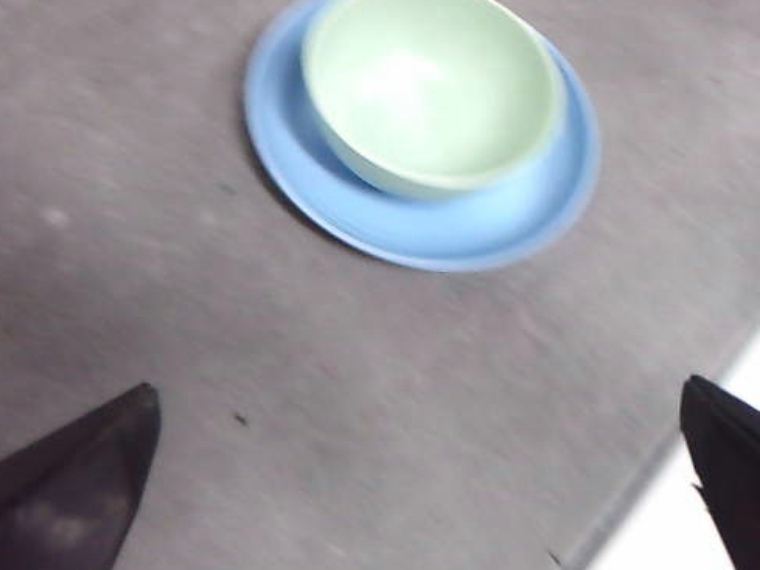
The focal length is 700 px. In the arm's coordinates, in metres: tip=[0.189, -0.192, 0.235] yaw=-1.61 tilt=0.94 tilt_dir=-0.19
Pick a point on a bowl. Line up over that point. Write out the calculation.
Bowl: pixel (434, 86)
Where the gripper would land: (327, 569)
Offset right in the picture ≈ 0.045 m
Offset up in the picture ≈ 0.269 m
Picture right, in the arm's axes = (cos(yaw), sin(yaw)) = (cos(-1.61), sin(-1.61)) = (-0.039, -0.999)
Picture up, in the arm's axes = (-sin(yaw), cos(yaw)) = (0.999, -0.039)
Move = offset right × picture right + offset up × picture up = 0.045 × (-0.039, -0.999) + 0.269 × (0.999, -0.039) = (0.267, -0.055) m
Goal = tip + move = (0.189, -0.192) + (0.267, -0.055) = (0.456, -0.247) m
Length of the move = √(0.267² + (-0.055)²) = 0.273 m
Lined up to begin with (within 0.02 m)? 0.273 ≥ 0.02, so no
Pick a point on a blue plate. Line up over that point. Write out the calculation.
Blue plate: pixel (485, 229)
Where the gripper would land: (327, 569)
Offset right in the picture ≈ 0.074 m
Offset up in the picture ≈ 0.170 m
Picture right, in the arm's axes = (cos(yaw), sin(yaw)) = (cos(-1.61), sin(-1.61)) = (-0.039, -0.999)
Picture up, in the arm's axes = (-sin(yaw), cos(yaw)) = (0.999, -0.039)
Move = offset right × picture right + offset up × picture up = 0.074 × (-0.039, -0.999) + 0.170 × (0.999, -0.039) = (0.167, -0.081) m
Goal = tip + move = (0.189, -0.192) + (0.167, -0.081) = (0.356, -0.273) m
Length of the move = √(0.167² + (-0.081)²) = 0.186 m
Lined up to begin with (within 0.02 m)? 0.186 ≥ 0.02, so no
